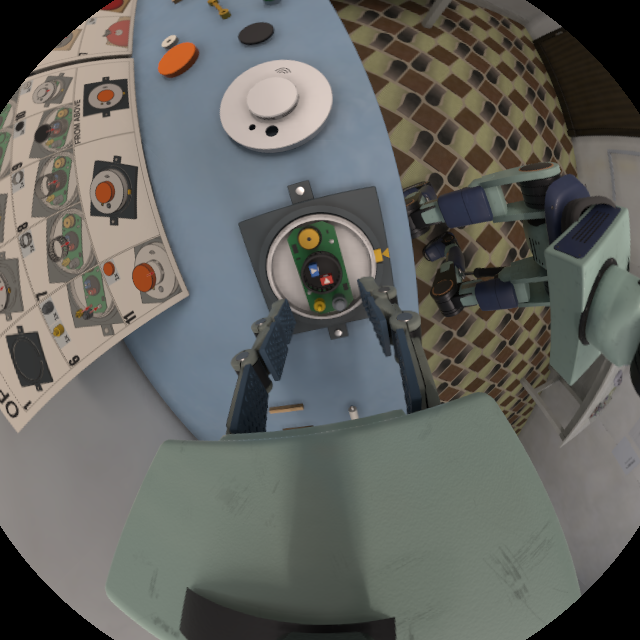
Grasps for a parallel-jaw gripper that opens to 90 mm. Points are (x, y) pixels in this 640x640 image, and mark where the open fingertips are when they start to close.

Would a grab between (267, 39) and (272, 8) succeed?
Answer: No

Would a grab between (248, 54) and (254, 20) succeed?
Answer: Yes

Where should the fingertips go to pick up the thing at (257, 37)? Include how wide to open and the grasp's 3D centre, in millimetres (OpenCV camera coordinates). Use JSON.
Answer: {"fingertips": [[231, 45], [283, 27]], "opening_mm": 66, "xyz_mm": [-76, -344, 109]}

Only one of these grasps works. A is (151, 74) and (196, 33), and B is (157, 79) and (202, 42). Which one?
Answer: B

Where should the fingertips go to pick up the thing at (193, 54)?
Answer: [[158, 81], [202, 42]]

